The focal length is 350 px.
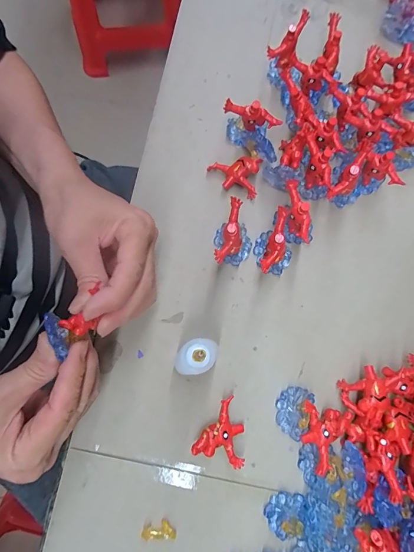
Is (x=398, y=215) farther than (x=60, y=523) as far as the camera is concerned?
Yes

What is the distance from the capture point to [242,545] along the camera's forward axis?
0.26 meters

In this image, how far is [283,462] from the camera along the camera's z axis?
0.887 feet

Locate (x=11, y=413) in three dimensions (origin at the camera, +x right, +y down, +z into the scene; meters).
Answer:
(-0.119, 0.083, 0.211)

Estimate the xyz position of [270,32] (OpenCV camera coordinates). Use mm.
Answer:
(67, -254, 362)

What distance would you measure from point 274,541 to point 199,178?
30.0 centimetres

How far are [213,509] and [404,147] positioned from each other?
13.59 inches

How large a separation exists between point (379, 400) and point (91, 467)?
22.4 cm

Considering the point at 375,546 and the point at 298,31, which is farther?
the point at 298,31

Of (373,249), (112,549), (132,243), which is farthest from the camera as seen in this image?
(373,249)

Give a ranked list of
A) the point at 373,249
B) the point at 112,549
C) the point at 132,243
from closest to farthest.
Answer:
1. the point at 132,243
2. the point at 112,549
3. the point at 373,249

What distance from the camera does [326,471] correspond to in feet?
0.83

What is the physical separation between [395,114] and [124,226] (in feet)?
0.82

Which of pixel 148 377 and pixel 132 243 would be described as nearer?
pixel 132 243

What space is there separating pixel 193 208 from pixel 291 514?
0.26 meters

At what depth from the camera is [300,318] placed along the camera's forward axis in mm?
295

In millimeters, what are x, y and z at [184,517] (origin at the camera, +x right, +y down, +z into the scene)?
(-17, 181, 260)

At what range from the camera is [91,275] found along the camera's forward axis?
228 millimetres

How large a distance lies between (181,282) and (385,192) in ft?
0.68

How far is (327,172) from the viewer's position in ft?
0.93

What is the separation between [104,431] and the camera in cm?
27.3

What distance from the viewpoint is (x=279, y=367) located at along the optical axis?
0.29 metres

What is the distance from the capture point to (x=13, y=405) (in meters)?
0.21
